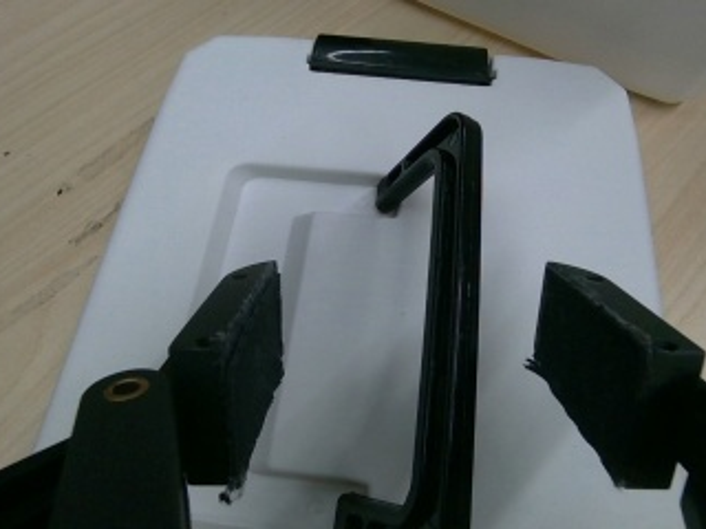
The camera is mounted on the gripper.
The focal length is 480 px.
Input: What's the depth to the spot at 16,131? (in metres) Return JSON.
Output: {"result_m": 0.213}
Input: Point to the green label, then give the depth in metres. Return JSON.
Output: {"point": null, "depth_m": null}
Input: what depth is the black latch at
(in metres) Return JSON.
Output: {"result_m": 0.181}
